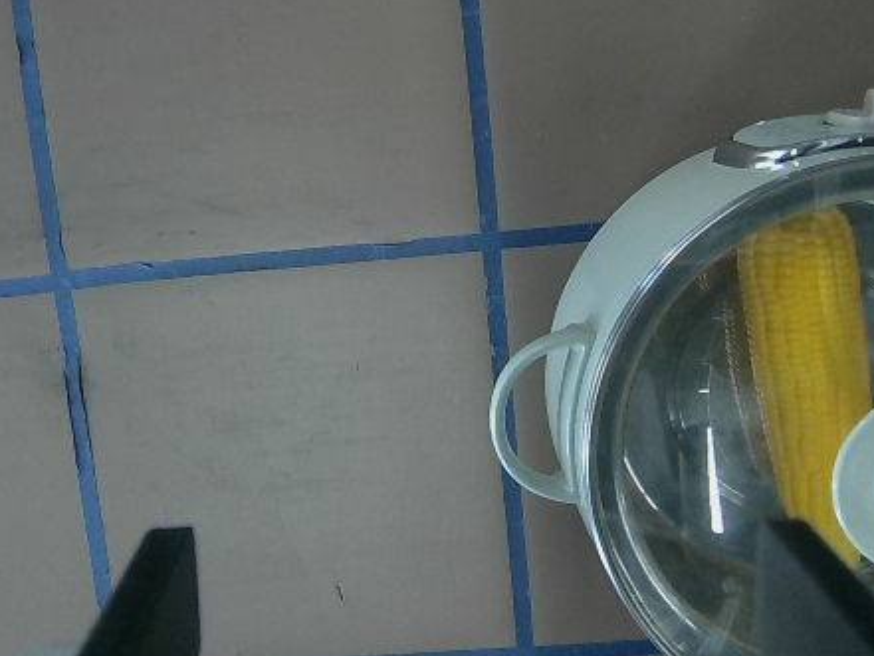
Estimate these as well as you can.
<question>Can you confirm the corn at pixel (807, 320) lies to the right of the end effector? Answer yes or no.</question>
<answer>yes</answer>
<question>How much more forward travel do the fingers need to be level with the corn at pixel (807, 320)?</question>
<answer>about 9.1 inches</answer>
